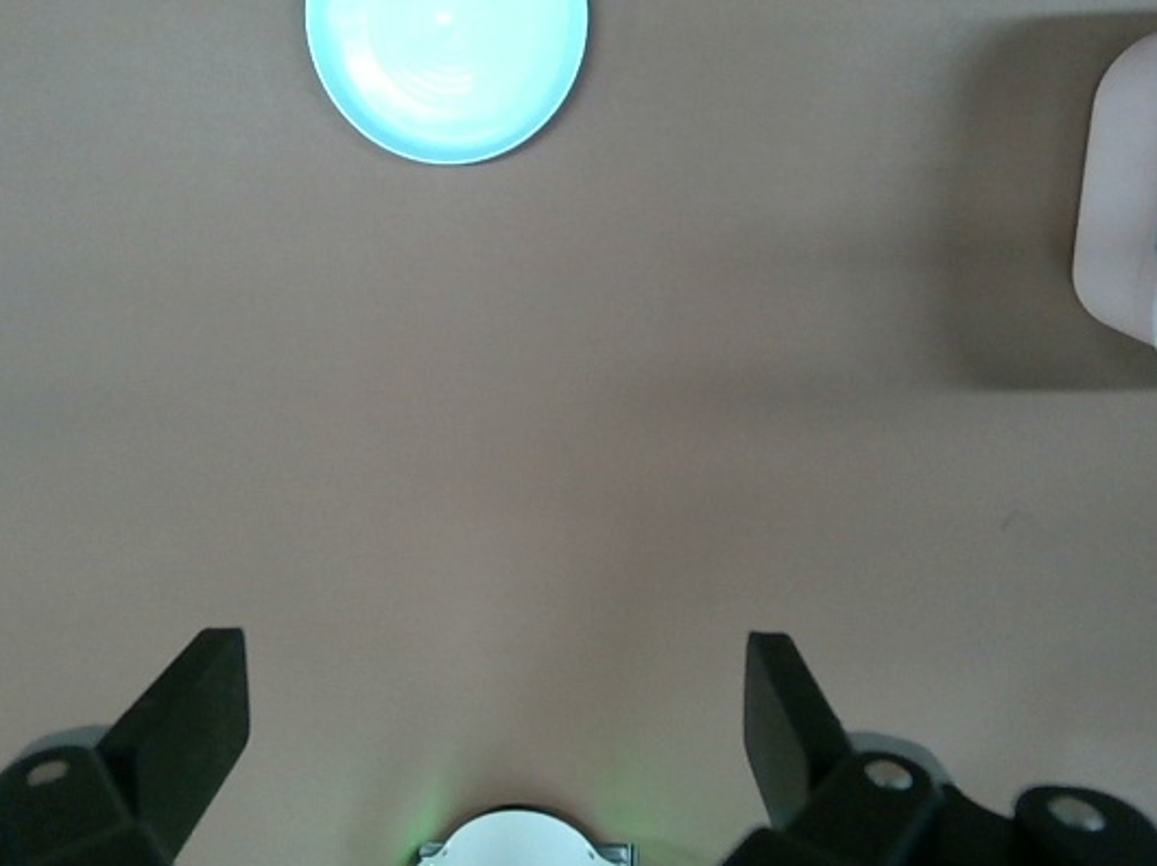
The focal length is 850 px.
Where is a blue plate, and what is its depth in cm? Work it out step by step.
Pixel: (444, 14)
Edges: (306, 14), (588, 14)
Size in pixels = 588 - 306 = 282 px
Real size ≈ 18.5 cm
Depth = focal length × real size / size in pixels = 850 × 18.5 / 282 = 55.8 cm
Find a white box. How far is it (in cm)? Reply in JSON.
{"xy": [1155, 221], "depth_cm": 47.4}
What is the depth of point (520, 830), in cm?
70.4
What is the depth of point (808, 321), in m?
0.607
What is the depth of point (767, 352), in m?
0.613
